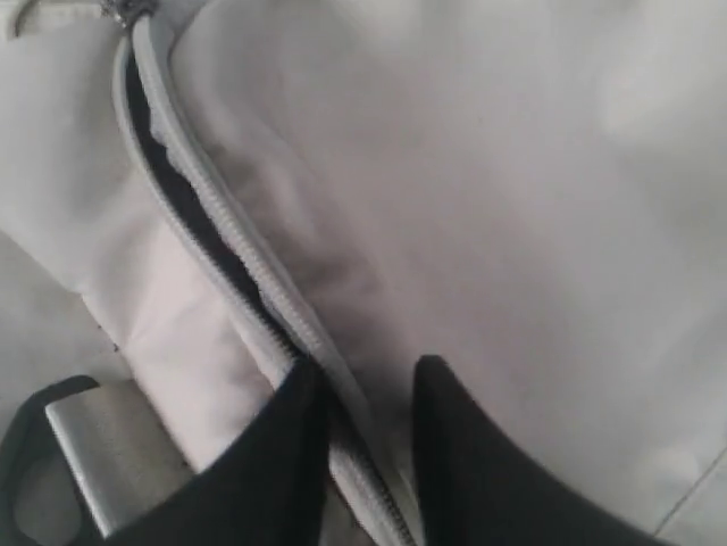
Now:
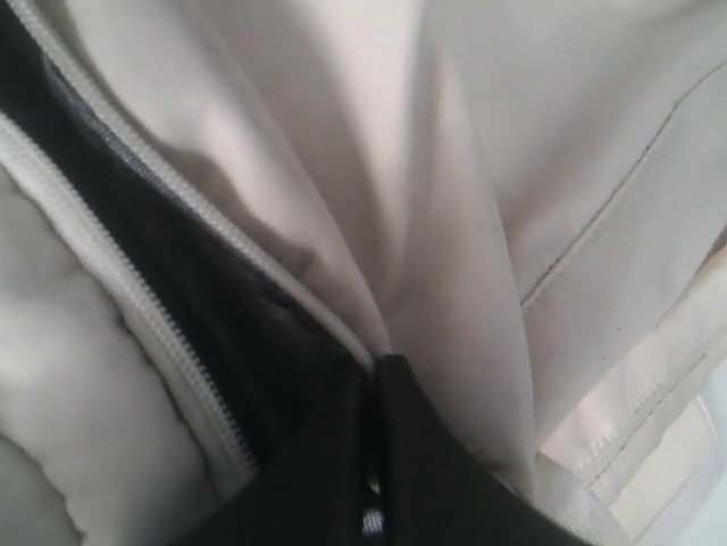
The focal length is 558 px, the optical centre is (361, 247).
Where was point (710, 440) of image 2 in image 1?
out of view
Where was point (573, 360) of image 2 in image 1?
out of view
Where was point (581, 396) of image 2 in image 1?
out of view
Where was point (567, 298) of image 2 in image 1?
out of view
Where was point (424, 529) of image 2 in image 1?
on the gripper
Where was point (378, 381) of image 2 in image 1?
on the gripper
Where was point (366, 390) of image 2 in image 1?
on the gripper
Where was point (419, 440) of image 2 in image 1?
on the gripper
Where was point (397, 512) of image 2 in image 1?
on the gripper
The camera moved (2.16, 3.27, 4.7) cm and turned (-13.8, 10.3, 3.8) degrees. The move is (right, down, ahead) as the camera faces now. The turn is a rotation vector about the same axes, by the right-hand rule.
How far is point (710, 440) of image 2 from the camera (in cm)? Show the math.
In image 1: out of view, so can't triangulate
Estimated depth ~ 29.5 cm
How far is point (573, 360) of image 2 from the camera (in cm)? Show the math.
In image 1: out of view, so can't triangulate
Estimated depth ~ 15.9 cm
